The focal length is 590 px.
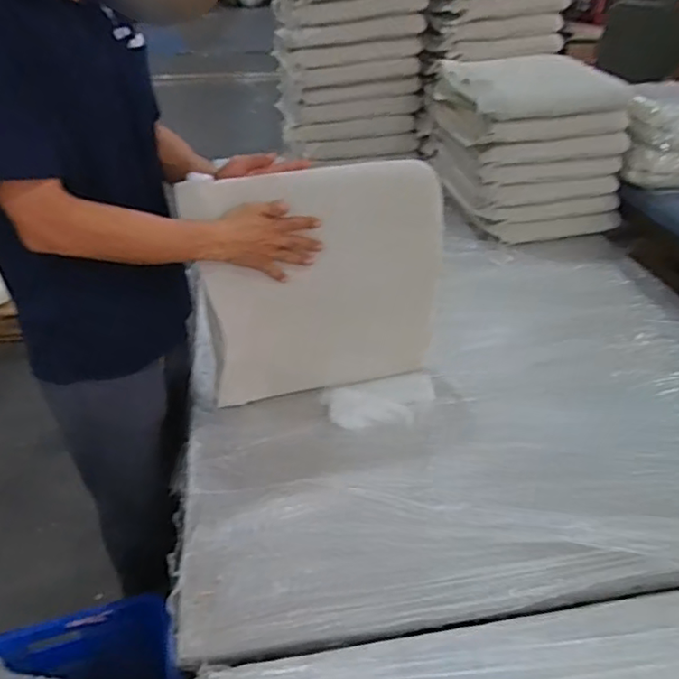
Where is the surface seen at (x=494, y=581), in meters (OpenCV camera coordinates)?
(0.216, 0.337, 0.824)

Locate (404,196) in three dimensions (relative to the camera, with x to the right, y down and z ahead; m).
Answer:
(0.112, -0.249, 1.029)

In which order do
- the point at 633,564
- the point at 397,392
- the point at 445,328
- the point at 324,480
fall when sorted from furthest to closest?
1. the point at 445,328
2. the point at 397,392
3. the point at 324,480
4. the point at 633,564

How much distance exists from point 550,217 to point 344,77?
2.570 ft

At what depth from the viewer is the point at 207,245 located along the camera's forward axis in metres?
0.91

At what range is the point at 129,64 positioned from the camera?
0.91 meters

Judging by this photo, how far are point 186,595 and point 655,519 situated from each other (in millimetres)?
711

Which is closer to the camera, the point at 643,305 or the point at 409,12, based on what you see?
the point at 643,305

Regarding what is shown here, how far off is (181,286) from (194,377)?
0.753 ft

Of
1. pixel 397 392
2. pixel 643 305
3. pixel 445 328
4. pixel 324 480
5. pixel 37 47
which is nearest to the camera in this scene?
pixel 37 47

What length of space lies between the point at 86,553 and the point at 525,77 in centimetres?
176.3

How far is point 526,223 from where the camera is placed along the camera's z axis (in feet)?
5.54

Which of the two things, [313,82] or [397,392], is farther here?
[313,82]

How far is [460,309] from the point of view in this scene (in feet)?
4.75

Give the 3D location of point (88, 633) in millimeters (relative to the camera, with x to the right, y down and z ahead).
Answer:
(-469, 548, 1102)

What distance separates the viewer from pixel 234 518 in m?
0.92

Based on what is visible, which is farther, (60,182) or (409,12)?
(409,12)

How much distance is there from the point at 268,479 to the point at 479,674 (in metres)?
0.43

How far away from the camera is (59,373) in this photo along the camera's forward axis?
0.97 metres

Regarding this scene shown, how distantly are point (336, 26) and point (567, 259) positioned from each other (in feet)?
3.17

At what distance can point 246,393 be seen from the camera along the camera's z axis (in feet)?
3.68

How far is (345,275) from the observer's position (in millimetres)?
1065

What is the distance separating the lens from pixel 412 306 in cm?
111.9
